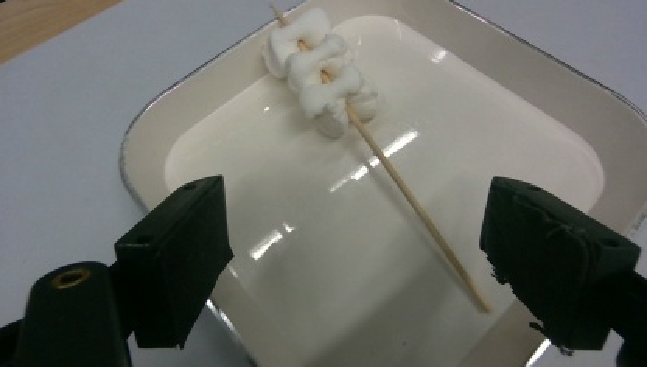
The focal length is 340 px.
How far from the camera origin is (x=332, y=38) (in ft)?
0.460

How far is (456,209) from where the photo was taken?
12.5 centimetres

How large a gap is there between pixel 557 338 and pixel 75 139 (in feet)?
0.629

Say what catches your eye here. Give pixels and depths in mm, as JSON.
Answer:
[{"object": "dish", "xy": [538, 97], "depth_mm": 137}, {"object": "marshmallow skewer", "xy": [398, 184], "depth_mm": 131}]

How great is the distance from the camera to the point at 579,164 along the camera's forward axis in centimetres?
12.8

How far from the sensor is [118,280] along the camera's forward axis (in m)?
0.062

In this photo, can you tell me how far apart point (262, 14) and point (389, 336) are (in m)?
0.168

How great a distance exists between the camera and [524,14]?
0.168 m

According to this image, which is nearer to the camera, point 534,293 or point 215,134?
point 534,293

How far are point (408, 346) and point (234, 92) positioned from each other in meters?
0.124

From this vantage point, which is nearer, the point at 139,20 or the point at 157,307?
the point at 157,307

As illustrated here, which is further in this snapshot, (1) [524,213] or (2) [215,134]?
(2) [215,134]

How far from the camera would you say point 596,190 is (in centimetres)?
12.2

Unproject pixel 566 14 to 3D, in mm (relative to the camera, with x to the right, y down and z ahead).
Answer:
(120, -84, 166)

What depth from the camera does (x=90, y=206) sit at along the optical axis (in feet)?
0.458

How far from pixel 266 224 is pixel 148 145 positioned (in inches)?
2.27

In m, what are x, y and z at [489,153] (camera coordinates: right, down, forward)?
(0.066, -0.012, 0.134)

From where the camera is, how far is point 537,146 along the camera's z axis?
13.3cm
